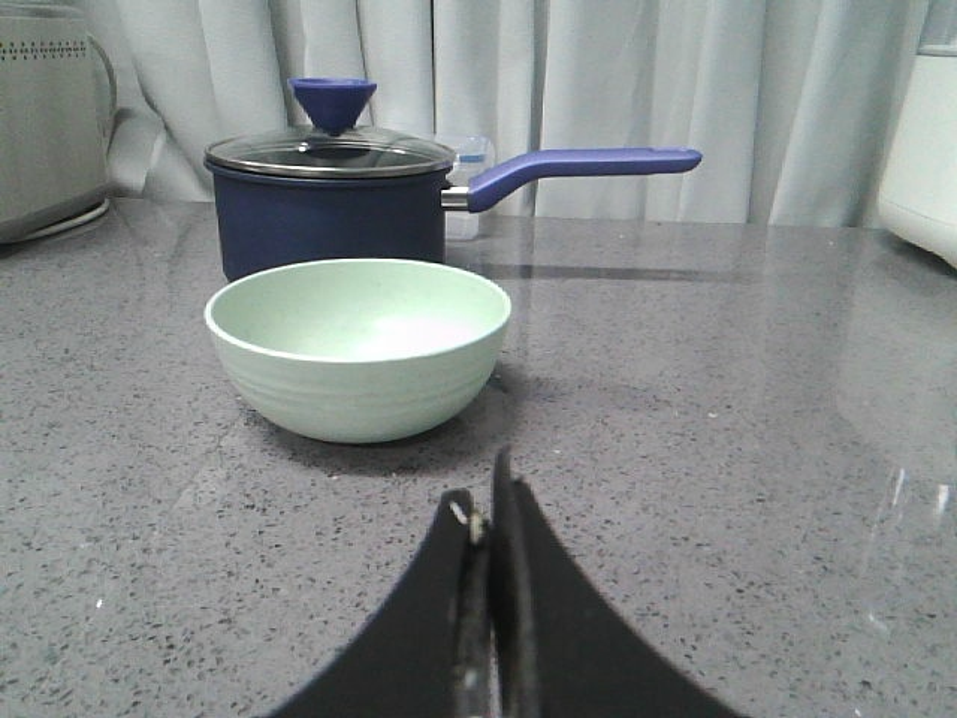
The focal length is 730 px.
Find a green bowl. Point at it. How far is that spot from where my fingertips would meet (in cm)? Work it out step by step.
Where the fingertips would meet: pixel (487, 542), depth ≈ 11.7 cm
Green bowl: pixel (426, 337), depth ≈ 38.4 cm
Forward = object depth - fingertip depth = 38.4 - 11.7 = 26.7 cm
Right of the fingertips ≈ -3.1 cm
Down from the fingertips ≈ -3.5 cm
Straight-line distance = √(forward² + right² + down²) = √(26.7² + (-3.1)² + (-3.5)²) = 27.1 cm
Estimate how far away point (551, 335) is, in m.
0.440
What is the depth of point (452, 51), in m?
0.673
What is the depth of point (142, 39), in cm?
70.1
